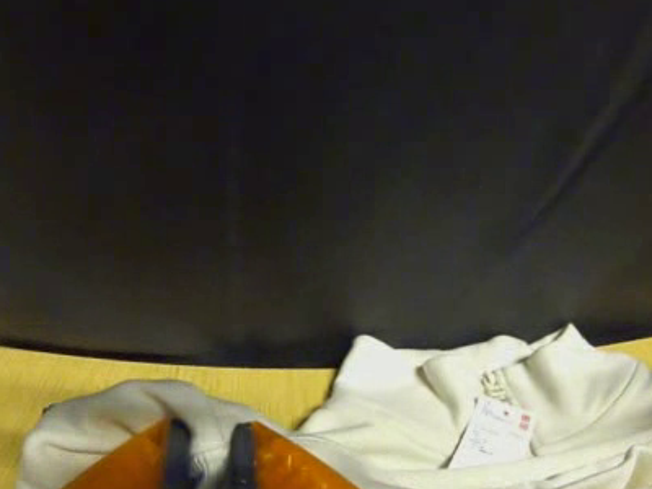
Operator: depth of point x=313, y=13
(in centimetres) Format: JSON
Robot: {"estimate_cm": 13.2}
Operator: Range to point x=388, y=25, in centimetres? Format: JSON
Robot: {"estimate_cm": 13.8}
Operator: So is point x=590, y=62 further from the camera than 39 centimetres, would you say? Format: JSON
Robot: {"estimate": false}
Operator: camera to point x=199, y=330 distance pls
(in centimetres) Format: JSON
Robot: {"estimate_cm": 24.8}
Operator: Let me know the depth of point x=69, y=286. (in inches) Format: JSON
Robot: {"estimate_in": 8.4}
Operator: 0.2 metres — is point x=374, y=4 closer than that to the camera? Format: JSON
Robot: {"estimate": true}
